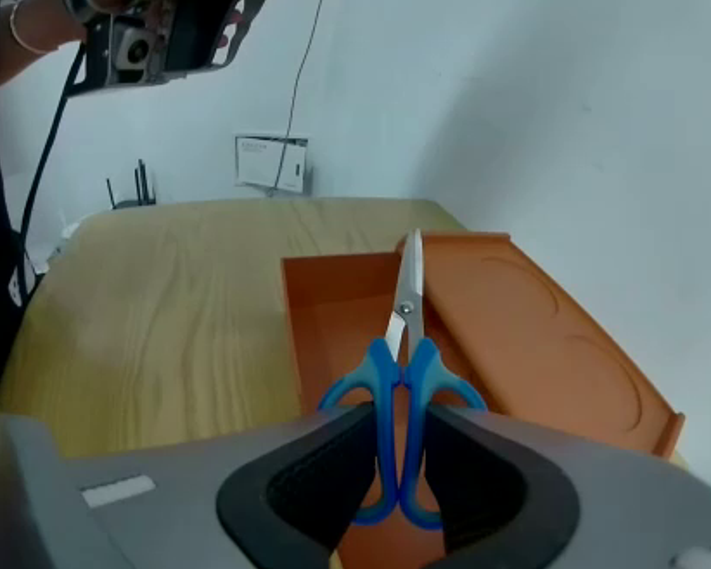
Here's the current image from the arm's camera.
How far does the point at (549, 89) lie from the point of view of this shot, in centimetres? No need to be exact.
24 cm
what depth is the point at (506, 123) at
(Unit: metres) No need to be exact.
0.32 m
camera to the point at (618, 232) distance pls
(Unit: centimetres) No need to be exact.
20 cm
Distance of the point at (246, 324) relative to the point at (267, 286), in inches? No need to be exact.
2 in
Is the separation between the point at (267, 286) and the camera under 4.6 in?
no
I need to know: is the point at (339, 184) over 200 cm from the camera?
no
